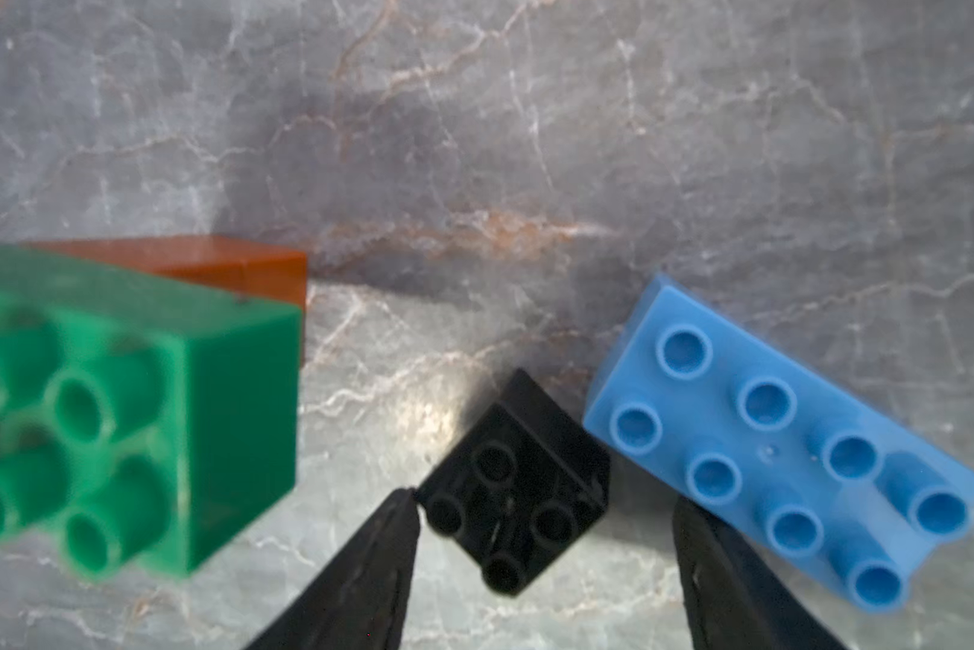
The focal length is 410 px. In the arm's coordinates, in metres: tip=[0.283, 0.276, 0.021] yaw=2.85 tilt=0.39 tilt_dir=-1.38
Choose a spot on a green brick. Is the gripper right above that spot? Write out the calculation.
Green brick: pixel (131, 378)
Going straight down, the gripper lands at: (545, 515)
Error right in the image ≈ -0.039 m
Error up in the image ≈ 0.046 m
Image right, in the arm's axes = (cos(yaw), sin(yaw)) = (cos(2.85), sin(2.85)) = (-0.958, 0.287)
Image up, in the arm's axes = (-sin(yaw), cos(yaw)) = (-0.287, -0.958)
Move = error right × image right + error up × image up = -0.039 × (-0.958, 0.287) + 0.046 × (-0.287, -0.958) = (0.024, -0.055) m
Goal = tip + move = (0.283, 0.276) + (0.024, -0.055) = (0.307, 0.221) m
Distance to move = √(0.024² + (-0.055)²) = 0.060 m
Lined up (within 0.02 m)? 0.060 ≥ 0.02, so no
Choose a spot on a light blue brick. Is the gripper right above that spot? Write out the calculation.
Light blue brick: pixel (726, 418)
Going straight down, the gripper lands at: (545, 515)
Error right in the image ≈ 0.036 m
Error up in the image ≈ 0.031 m
Image right, in the arm's axes = (cos(yaw), sin(yaw)) = (cos(2.85), sin(2.85)) = (-0.958, 0.287)
Image up, in the arm's axes = (-sin(yaw), cos(yaw)) = (-0.287, -0.958)
Move = error right × image right + error up × image up = 0.036 × (-0.958, 0.287) + 0.031 × (-0.287, -0.958) = (-0.043, -0.019) m
Goal = tip + move = (0.283, 0.276) + (-0.043, -0.019) = (0.240, 0.257) m
Distance to move = √((-0.043)² + (-0.019)²) = 0.047 m
Lined up (within 0.02 m)? 0.047 ≥ 0.02, so no
